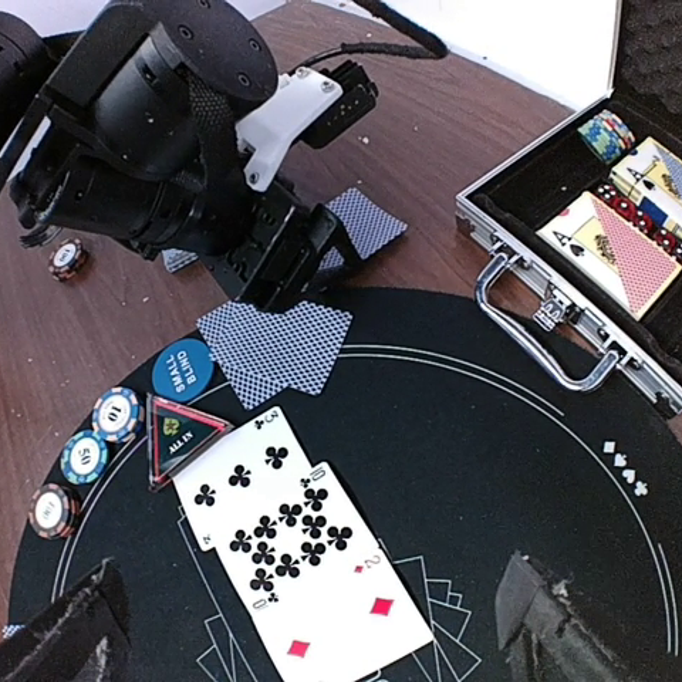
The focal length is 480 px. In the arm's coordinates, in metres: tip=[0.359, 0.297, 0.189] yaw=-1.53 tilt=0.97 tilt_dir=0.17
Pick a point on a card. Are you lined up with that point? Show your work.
Card: pixel (260, 458)
Where the gripper would land if lowered straight down: (380, 595)
Gap right in the picture ≈ -0.069 m
Gap up in the picture ≈ 0.086 m
Picture right, in the arm's axes = (cos(yaw), sin(yaw)) = (cos(-1.53), sin(-1.53)) = (0.041, -0.999)
Picture up, in the arm's axes = (-sin(yaw), cos(yaw)) = (0.999, 0.041)
Move = gap right × picture right + gap up × picture up = -0.069 × (0.041, -0.999) + 0.086 × (0.999, 0.041) = (0.083, 0.072) m
Goal = tip + move = (0.359, 0.297) + (0.083, 0.072) = (0.442, 0.369) m
Length of the move = √(0.083² + 0.072²) = 0.110 m
Lined up (within 0.02 m)? 0.110 ≥ 0.02, so no
